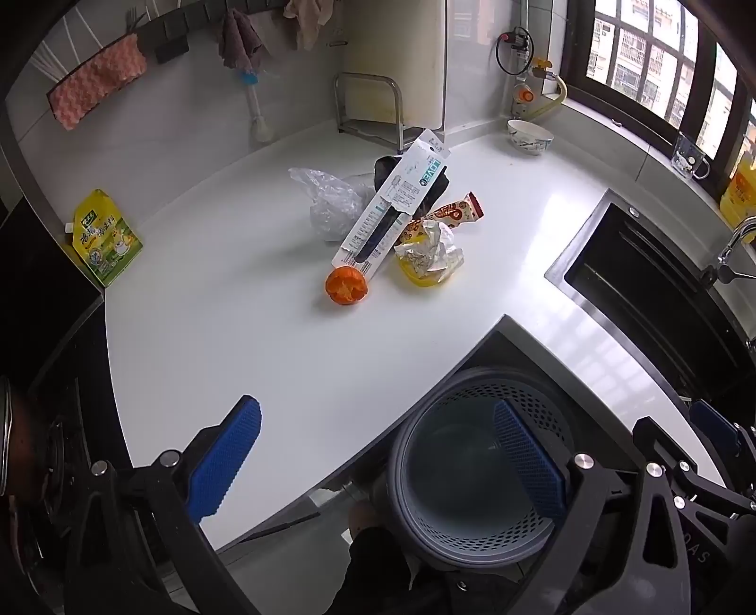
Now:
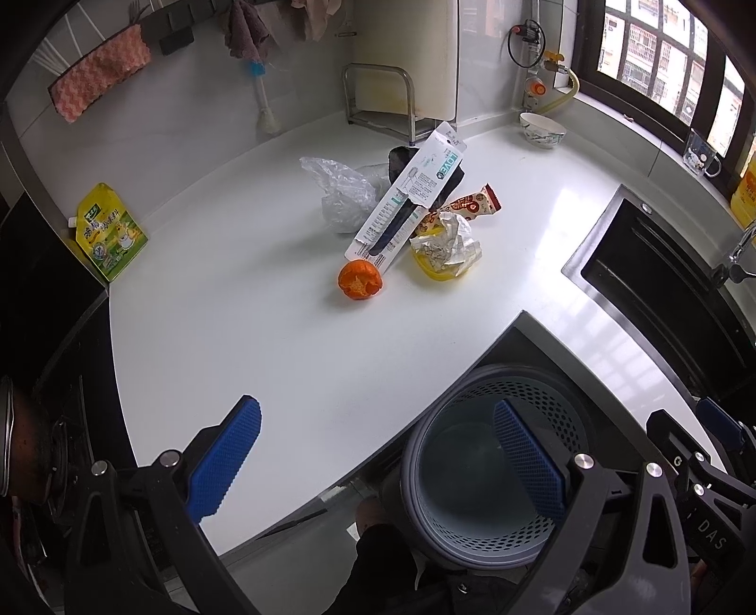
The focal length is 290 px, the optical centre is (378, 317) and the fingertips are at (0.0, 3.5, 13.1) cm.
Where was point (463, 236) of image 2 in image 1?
[446, 243]
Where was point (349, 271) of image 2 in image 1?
[336, 277]
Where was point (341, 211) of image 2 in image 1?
[329, 219]
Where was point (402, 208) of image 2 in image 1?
[386, 215]
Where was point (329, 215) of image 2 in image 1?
[317, 223]
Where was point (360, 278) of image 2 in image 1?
[347, 284]
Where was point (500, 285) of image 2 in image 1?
[485, 289]
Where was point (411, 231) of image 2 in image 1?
[395, 238]
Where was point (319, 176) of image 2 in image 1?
[307, 186]
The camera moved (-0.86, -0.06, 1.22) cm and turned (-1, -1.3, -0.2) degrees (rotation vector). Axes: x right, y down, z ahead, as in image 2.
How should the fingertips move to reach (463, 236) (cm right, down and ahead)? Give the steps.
In image 1: (446, 243)
Lens distortion: small
Corrected for the turn = (446, 243) rotated by (1, 1.3, 0.2) degrees = (454, 237)
Shift in x = 454 - 463 = -9 px, too small to triangulate
Depth by eye ~ 30.4 cm
Right of the camera ~ 9.5 cm
Down from the camera ~ -9.0 cm
Offset = (right, down, depth) - fingertips = (9.5, -9.0, 30.4) - (0.0, 3.5, 13.1) = (9.5, -12.5, 17.3) cm
Between the fingers? no
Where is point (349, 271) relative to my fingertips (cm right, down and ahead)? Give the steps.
In image 1: (336, 277)
Lens distortion: small
Corrected for the turn = (336, 277) rotated by (1, 1.3, 0.2) degrees = (343, 272)
Shift in x = 343 - 349 = -6 px, too small to triangulate
Depth by eye ~ 29.8 cm
Right of the camera = (x - centre x) * depth / focal length = (349 - 378) * 29.8 / 290 = -3.0 cm
Down from the camera = (y - centre y) * depth / focal length = (271 - 317) * 29.8 / 290 = -4.7 cm
Offset = (right, down, depth) - fingertips = (-3.0, -4.7, 29.8) - (0.0, 3.5, 13.1) = (-3.0, -8.2, 16.7) cm
Between the fingers? no
